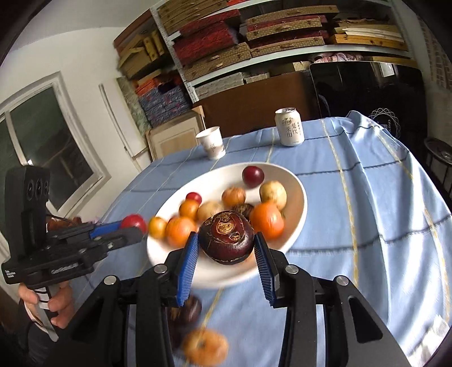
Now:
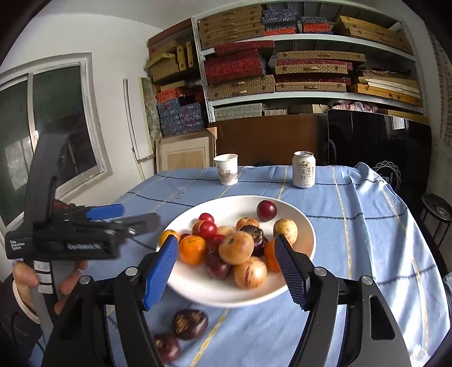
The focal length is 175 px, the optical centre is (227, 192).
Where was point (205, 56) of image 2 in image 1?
[173, 41]
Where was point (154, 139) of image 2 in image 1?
[143, 132]
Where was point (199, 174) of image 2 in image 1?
[188, 154]
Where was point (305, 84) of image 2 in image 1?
[280, 44]
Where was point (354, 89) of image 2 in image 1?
[333, 40]
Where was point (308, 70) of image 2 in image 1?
[281, 29]
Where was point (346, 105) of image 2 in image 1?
[327, 57]
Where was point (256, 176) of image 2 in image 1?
[244, 144]
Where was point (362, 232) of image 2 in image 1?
[361, 182]
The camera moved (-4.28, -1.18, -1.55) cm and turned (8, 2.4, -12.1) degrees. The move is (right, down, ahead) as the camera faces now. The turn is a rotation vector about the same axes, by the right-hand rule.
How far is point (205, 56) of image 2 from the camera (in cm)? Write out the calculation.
Same point in image 1: (173, 41)
Lens distortion: too large to triangulate
Depth ≈ 112.4 cm
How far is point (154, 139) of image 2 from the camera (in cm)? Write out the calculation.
Same point in image 1: (143, 132)
Lens distortion: too large to triangulate
Depth ≈ 160.1 cm
